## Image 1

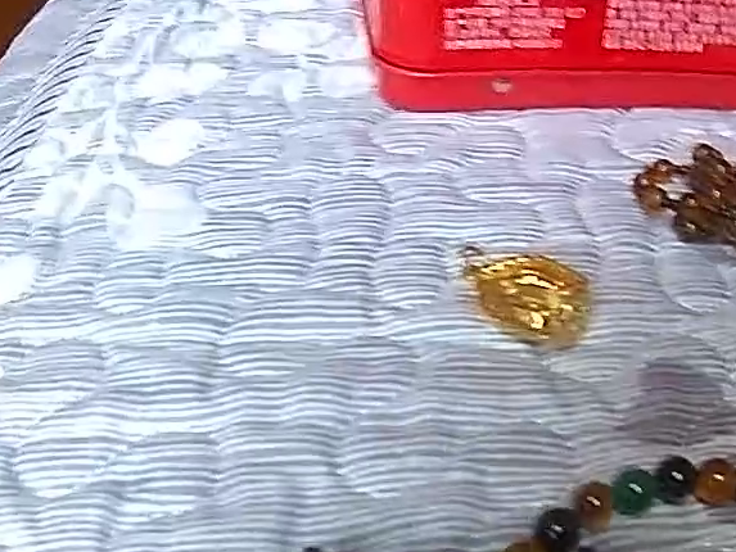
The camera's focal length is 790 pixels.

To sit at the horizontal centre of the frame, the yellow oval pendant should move left.
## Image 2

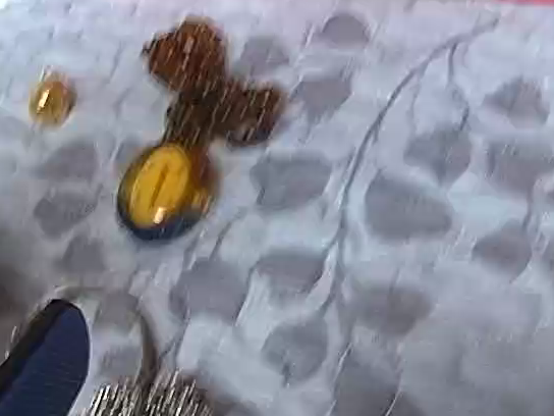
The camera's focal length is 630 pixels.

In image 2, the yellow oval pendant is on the left.
